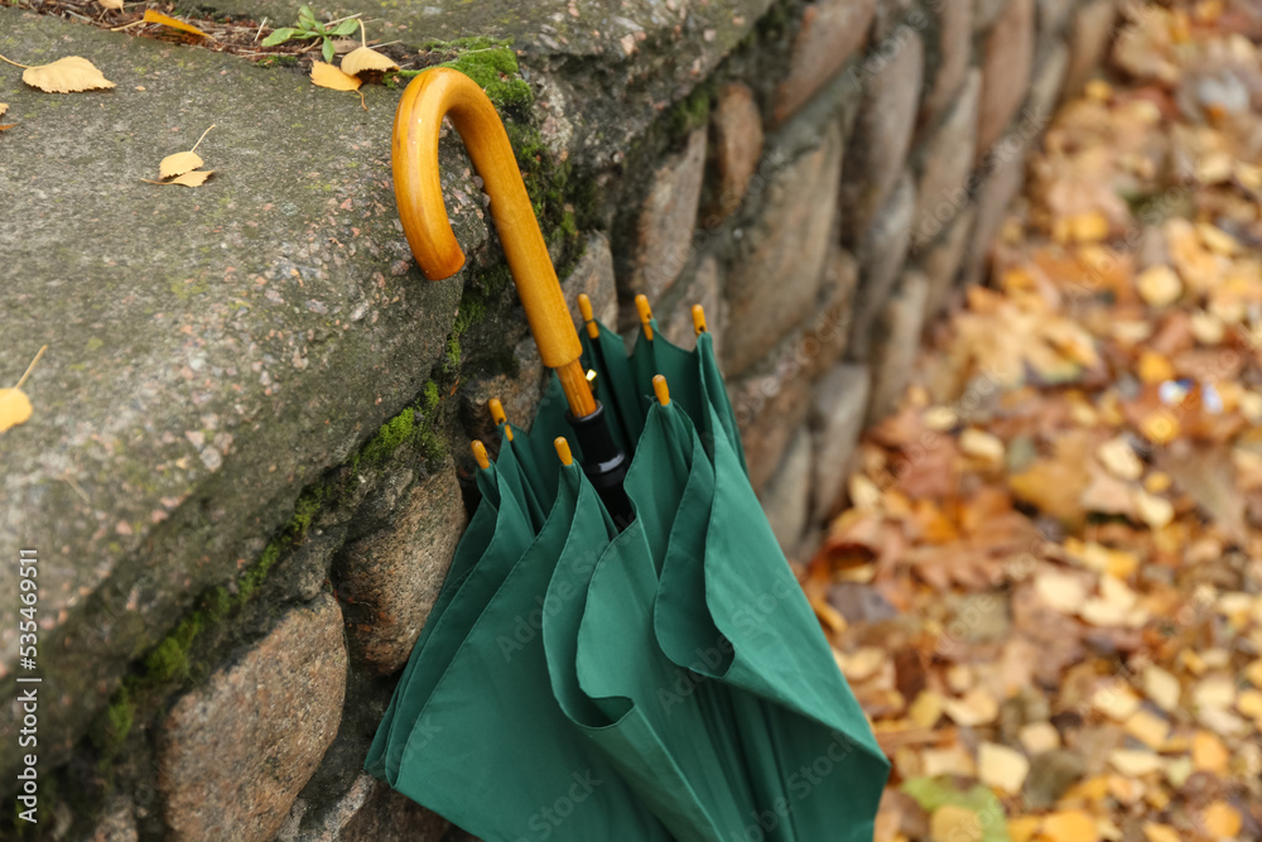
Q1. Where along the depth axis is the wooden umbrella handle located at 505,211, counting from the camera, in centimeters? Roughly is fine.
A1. 61 centimeters

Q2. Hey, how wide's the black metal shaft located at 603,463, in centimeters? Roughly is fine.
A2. 2 centimeters

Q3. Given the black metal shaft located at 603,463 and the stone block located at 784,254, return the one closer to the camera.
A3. the black metal shaft

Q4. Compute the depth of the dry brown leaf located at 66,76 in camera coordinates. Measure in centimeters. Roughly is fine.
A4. 65 centimeters

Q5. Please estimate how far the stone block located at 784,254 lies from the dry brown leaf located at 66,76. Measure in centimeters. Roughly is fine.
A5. 51 centimeters

